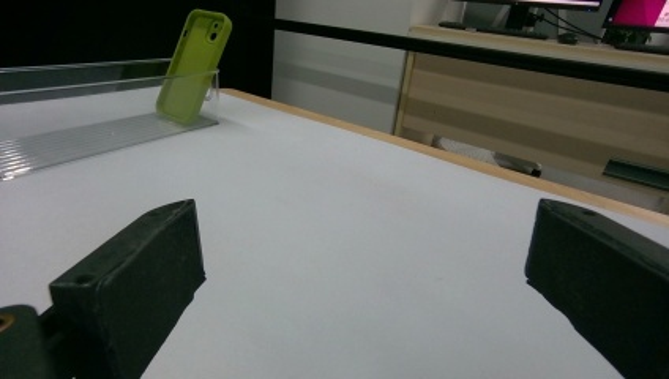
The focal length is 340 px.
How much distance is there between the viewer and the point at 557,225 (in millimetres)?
82

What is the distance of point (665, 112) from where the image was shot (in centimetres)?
106.0

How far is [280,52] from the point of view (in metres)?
1.760

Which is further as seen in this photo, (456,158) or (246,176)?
(456,158)

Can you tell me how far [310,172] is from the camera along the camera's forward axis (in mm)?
373

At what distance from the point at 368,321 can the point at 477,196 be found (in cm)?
21.6

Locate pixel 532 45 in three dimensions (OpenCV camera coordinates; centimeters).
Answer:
(69.4, -50.3, 118.9)

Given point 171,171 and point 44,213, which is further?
point 171,171

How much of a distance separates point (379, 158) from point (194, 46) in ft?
0.972

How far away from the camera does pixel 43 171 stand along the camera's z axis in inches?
12.78

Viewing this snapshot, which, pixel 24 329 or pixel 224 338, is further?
pixel 224 338

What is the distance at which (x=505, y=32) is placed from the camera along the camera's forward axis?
4.644ft

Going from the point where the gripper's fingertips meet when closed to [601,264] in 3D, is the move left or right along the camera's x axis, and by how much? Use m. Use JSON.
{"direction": "right", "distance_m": 0.047}

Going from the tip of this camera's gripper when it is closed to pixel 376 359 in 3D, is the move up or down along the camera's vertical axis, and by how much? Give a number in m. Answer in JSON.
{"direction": "down", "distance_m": 0.083}

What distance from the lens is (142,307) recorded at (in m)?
0.065

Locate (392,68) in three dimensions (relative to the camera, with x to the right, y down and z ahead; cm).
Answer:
(25.1, -52.0, 147.9)

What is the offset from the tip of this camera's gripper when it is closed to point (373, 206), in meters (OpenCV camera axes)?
(0.028, 0.009, 0.209)

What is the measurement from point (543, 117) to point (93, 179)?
1388 mm

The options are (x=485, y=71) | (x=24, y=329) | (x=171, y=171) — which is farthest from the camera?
(x=485, y=71)

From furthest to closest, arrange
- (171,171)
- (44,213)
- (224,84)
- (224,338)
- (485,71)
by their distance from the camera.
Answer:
(224,84) > (485,71) > (171,171) > (44,213) > (224,338)

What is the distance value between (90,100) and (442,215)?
0.362 m

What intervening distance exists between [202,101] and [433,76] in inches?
46.83

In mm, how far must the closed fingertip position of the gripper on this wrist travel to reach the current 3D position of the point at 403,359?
111

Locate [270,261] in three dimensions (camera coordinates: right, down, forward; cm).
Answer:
(-4.4, 5.1, 24.0)

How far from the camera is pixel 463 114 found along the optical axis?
55.70 inches

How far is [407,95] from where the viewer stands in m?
1.516

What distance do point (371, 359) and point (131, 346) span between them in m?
0.143
